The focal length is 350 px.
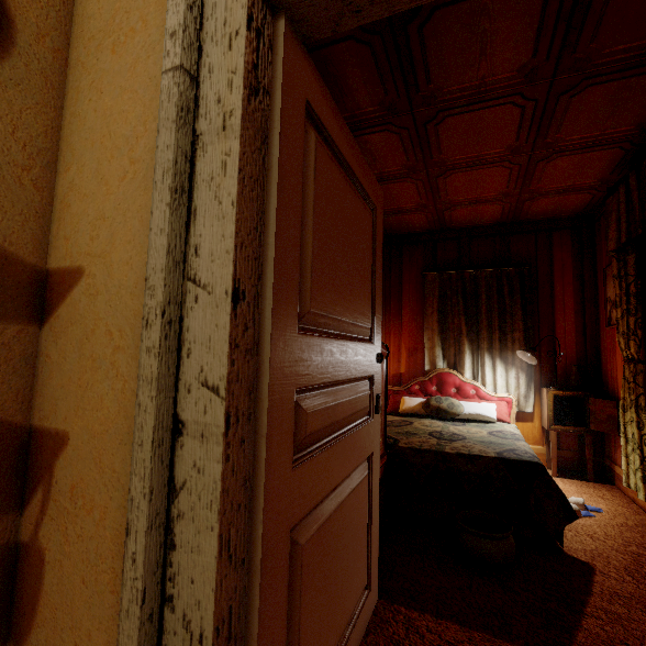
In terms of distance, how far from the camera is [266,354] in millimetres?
842

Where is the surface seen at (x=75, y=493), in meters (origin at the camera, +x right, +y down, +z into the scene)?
(-0.62, 0.43, 0.89)

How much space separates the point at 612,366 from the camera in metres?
3.53

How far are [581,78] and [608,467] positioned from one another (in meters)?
3.68

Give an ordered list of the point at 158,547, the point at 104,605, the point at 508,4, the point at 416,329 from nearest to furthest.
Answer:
the point at 158,547, the point at 104,605, the point at 508,4, the point at 416,329

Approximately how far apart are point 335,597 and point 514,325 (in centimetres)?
381

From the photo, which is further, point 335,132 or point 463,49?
point 463,49

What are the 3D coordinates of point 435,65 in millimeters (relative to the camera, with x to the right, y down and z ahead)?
(660, -1508, 2036)

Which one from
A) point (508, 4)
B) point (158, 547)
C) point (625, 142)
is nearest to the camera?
point (158, 547)

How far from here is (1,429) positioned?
931 mm

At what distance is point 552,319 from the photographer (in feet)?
13.6

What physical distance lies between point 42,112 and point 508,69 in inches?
92.0

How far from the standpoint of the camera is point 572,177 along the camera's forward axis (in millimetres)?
3235

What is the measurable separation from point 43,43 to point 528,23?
2119mm

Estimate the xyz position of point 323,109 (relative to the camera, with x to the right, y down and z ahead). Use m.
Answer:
(0.00, -0.70, 1.15)

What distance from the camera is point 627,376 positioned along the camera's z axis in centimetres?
285

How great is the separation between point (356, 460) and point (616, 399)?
3.39 meters

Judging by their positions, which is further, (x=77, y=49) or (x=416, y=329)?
(x=416, y=329)

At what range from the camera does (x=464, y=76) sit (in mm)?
2108

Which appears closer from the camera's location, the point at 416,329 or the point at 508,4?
the point at 508,4

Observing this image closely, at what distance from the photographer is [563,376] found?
4.06 metres

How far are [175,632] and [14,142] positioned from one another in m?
1.26

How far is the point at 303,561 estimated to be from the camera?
3.28 feet
